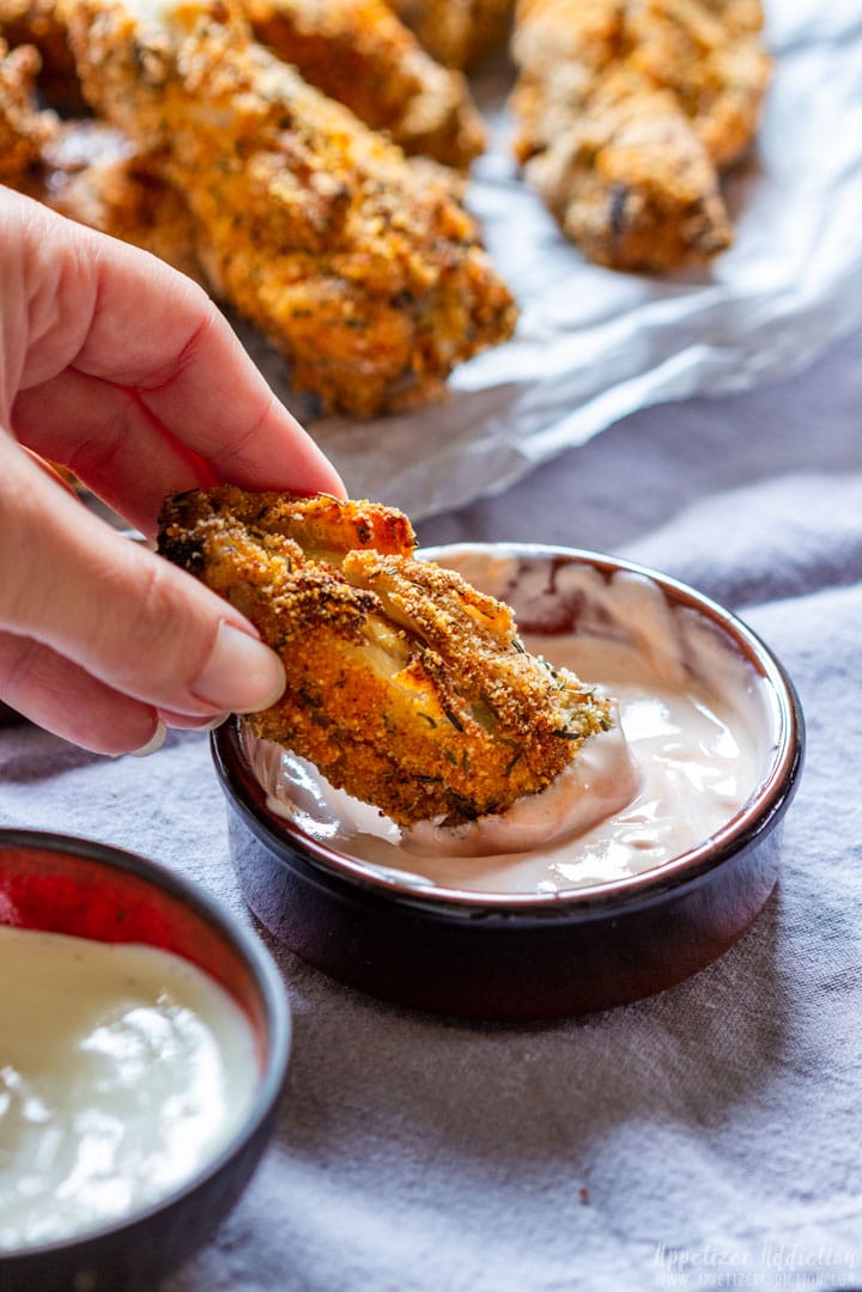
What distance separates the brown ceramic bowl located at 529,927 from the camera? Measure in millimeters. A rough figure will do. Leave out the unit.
339
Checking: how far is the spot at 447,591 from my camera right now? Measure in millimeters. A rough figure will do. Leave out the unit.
372
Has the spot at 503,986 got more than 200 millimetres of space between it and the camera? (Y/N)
Y.
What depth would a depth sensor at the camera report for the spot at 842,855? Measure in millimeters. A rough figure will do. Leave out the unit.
406
